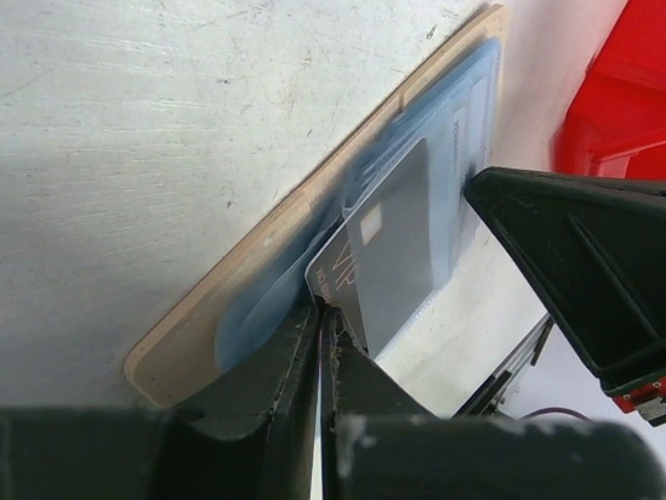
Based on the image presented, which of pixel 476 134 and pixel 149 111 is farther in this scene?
pixel 476 134

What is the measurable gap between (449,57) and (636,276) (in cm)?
9.5

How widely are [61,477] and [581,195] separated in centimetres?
17.5

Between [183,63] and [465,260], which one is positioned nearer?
[183,63]

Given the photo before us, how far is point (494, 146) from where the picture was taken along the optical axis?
0.793 ft

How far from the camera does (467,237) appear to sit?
259mm

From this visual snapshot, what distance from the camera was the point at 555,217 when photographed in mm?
180

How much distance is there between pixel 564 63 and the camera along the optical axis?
11.00 inches

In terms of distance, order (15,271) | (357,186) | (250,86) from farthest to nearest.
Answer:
(357,186) → (250,86) → (15,271)

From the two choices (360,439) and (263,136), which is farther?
(263,136)

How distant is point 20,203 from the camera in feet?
0.254

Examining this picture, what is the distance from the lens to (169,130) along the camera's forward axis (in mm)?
93

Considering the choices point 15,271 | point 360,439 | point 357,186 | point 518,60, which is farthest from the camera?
point 518,60

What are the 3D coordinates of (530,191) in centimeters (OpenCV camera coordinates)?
(6.8, -2.0, 17.9)

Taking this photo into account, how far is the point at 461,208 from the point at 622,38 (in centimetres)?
20.5

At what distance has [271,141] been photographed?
0.117 metres

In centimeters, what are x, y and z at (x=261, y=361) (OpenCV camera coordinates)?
(-1.4, 2.1, 9.9)

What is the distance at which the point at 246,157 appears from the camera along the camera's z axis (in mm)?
112

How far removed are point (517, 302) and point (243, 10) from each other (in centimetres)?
45.0

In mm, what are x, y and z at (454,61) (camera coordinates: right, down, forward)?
(40, -62, 171)

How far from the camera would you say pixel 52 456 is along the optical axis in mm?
31

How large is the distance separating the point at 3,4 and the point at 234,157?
0.050 m

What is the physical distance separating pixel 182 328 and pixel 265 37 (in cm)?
6.4
